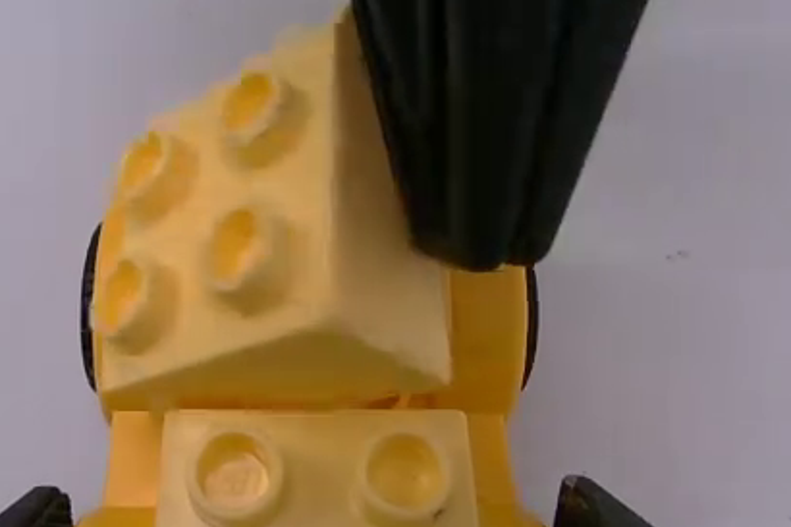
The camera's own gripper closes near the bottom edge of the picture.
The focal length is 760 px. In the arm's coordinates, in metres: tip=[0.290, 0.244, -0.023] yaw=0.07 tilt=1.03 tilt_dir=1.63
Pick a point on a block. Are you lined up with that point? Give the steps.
Block: at (236, 242)
Where the gripper would land, going straight down: (310, 525)
Gap right in the image ~ -0.007 m
Gap up in the image ~ 0.017 m
Image right, in the arm's axes = (cos(yaw), sin(yaw)) = (cos(0.07), sin(0.07)) = (0.998, 0.070)
Image up, in the arm's axes = (-sin(yaw), cos(yaw)) = (-0.070, 0.998)
Move = gap right * image right + gap up * image up = -0.007 * (0.998, 0.070) + 0.017 * (-0.070, 0.998) = (-0.008, 0.016) m
New position = tip + move = (0.290, 0.244) + (-0.008, 0.016) = (0.282, 0.260) m
Length of the move = sqrt((-0.008)**2 + 0.016**2) = 0.018 m
Lined up (within 0.02 m)? 0.018 < 0.02, so yes
